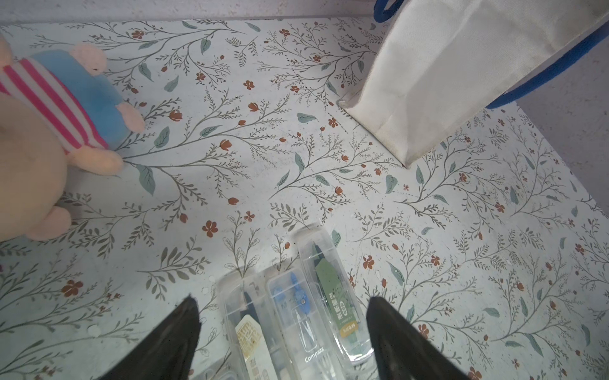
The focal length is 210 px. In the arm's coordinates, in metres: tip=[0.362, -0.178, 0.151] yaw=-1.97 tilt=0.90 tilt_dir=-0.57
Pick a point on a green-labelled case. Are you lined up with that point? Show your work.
Green-labelled case: at (334, 295)
Spot straight below the gripper: (261, 296)
Error right in the picture ≈ 0.077 m
Error up in the picture ≈ 0.000 m
Picture right, in the arm's axes = (cos(yaw), sin(yaw)) = (cos(-1.97), sin(-1.97)) = (-0.389, -0.921)
Picture up, in the arm's axes = (-sin(yaw), cos(yaw)) = (0.921, -0.389)
Move = error right * picture right + error up * picture up = 0.077 * (-0.389, -0.921) + 0.000 * (0.921, -0.389) = (-0.030, -0.071) m
Target = tip + move = (0.362, -0.178) + (-0.030, -0.071) = (0.332, -0.249) m
Distance to move = sqrt((-0.030)^2 + (-0.071)^2) = 0.077 m
Lined up (within 0.02 m)? 0.077 >= 0.02, so no
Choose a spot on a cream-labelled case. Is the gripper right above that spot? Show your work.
Cream-labelled case: at (251, 335)
Spot straight below the gripper: (261, 296)
Error right in the picture ≈ -0.008 m
Error up in the picture ≈ -0.030 m
Picture right, in the arm's axes = (cos(yaw), sin(yaw)) = (cos(-1.97), sin(-1.97)) = (-0.389, -0.921)
Picture up, in the arm's axes = (-sin(yaw), cos(yaw)) = (0.921, -0.389)
Move = error right * picture right + error up * picture up = -0.008 * (-0.389, -0.921) + (-0.030) * (0.921, -0.389) = (-0.025, 0.019) m
Target = tip + move = (0.362, -0.178) + (-0.025, 0.019) = (0.337, -0.159) m
Distance to move = sqrt((-0.025)^2 + 0.019^2) = 0.031 m
Lined up (within 0.02 m)? 0.031 >= 0.02, so no
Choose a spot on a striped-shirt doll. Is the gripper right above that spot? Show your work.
Striped-shirt doll: at (65, 98)
Spot straight below the gripper: (261, 296)
Error right in the picture ≈ -0.181 m
Error up in the picture ≈ 0.146 m
Picture right, in the arm's axes = (cos(yaw), sin(yaw)) = (cos(-1.97), sin(-1.97)) = (-0.389, -0.921)
Picture up, in the arm's axes = (-sin(yaw), cos(yaw)) = (0.921, -0.389)
Move = error right * picture right + error up * picture up = -0.181 * (-0.389, -0.921) + 0.146 * (0.921, -0.389) = (0.205, 0.110) m
Target = tip + move = (0.362, -0.178) + (0.205, 0.110) = (0.567, -0.068) m
Distance to move = sqrt(0.205^2 + 0.110^2) = 0.233 m
Lined up (within 0.02 m)? 0.233 >= 0.02, so no
